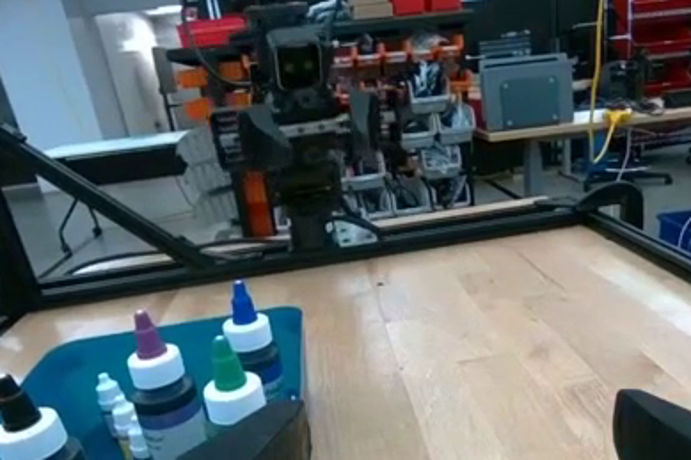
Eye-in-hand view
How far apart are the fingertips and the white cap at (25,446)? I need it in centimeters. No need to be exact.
The fingertips are 23 centimeters from the white cap at (25,446).
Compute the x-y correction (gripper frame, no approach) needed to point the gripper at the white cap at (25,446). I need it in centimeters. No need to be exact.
The alignment correction needed for the white cap at (25,446) in the end effector's frame is 18 centimeters left and 8 centimeters down.
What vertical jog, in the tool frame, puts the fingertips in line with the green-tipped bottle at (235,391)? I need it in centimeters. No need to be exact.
The gripper's vertical error to the green-tipped bottle at (235,391), expressed in its own frame, is 8 centimeters down.
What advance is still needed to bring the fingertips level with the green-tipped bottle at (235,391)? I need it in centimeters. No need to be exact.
That'd be 15 centimeters.
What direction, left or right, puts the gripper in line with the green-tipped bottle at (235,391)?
Left, that's it.
